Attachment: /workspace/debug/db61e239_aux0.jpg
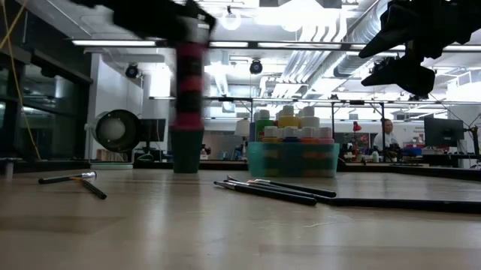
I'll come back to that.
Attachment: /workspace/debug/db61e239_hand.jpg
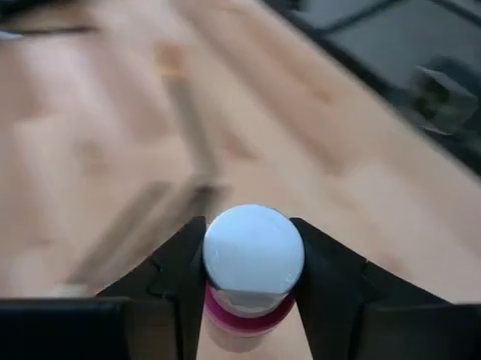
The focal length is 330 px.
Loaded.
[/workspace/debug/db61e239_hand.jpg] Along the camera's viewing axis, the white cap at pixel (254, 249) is 8.6 centimetres out.
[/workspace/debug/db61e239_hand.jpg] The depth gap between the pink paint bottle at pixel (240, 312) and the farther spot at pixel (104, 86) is 25.8 centimetres.
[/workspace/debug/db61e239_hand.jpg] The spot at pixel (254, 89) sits 34.0 centimetres from the camera.
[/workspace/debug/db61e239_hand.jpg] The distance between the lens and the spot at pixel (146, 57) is 37.3 centimetres.
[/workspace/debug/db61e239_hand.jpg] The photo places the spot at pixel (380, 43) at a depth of 37.3 centimetres.
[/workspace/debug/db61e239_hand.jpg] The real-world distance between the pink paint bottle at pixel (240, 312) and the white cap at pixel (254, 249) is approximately 2.1 centimetres.
